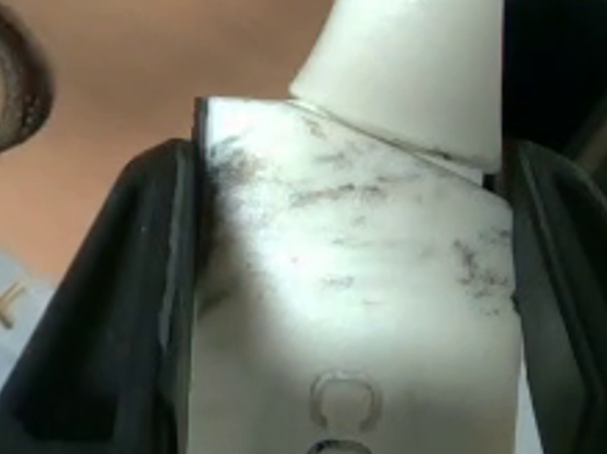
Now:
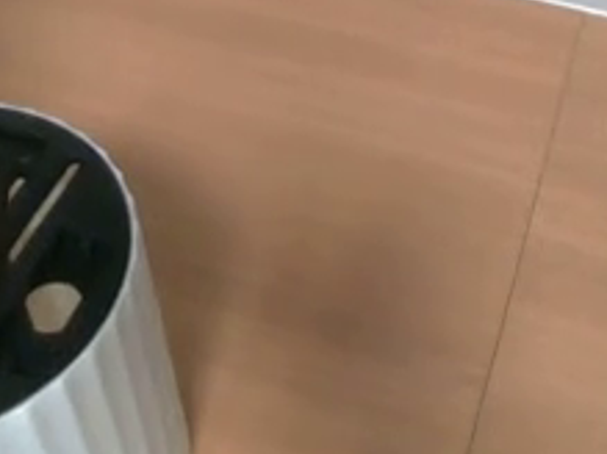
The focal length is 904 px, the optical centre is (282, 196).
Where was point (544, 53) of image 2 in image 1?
out of view
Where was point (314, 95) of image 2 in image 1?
out of view
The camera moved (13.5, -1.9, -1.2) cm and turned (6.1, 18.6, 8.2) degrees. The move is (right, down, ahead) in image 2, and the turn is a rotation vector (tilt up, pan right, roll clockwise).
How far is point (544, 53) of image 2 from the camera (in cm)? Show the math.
In image 1: out of view, so can't triangulate
Depth by eye: about 67.7 cm
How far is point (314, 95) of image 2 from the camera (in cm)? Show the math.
In image 1: out of view, so can't triangulate
Depth by eye: about 67.2 cm
